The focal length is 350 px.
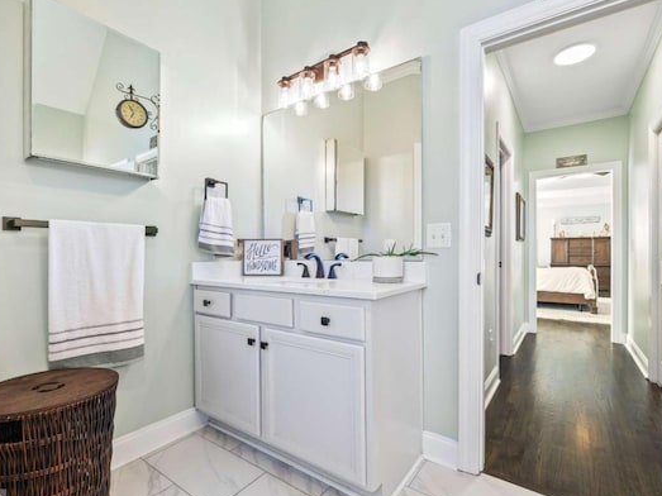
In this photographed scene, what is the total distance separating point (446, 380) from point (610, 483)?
77 cm

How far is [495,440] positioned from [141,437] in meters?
1.82

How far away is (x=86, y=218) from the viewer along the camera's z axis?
1.57 m

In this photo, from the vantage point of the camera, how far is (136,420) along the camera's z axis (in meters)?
1.73

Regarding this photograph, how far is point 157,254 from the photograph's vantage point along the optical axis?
1832 mm

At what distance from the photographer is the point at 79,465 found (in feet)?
3.86

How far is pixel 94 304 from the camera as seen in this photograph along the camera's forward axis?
1548 mm

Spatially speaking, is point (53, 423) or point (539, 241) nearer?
point (53, 423)

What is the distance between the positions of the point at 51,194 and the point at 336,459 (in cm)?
160

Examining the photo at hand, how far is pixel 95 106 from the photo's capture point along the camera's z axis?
1.57 meters

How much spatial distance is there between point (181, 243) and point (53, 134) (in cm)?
73

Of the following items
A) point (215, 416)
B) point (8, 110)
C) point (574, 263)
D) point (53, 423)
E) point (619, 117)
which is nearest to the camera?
point (53, 423)

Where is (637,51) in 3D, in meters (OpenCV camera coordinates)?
(2.48, -1.59, 2.83)

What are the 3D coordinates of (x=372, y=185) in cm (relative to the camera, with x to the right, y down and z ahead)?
(23, -35, 195)

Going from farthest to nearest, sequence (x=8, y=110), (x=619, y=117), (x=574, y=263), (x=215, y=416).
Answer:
(x=574, y=263) > (x=619, y=117) > (x=215, y=416) > (x=8, y=110)

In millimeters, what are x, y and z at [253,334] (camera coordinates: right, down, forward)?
(-363, 407, 1653)

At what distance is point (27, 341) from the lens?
1.42m

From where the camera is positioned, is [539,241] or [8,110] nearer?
[8,110]

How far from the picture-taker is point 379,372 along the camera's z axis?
1333 mm

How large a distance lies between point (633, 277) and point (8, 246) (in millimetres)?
4821

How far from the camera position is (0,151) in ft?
4.40

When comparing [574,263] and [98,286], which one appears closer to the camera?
[98,286]

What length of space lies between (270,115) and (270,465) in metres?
2.04
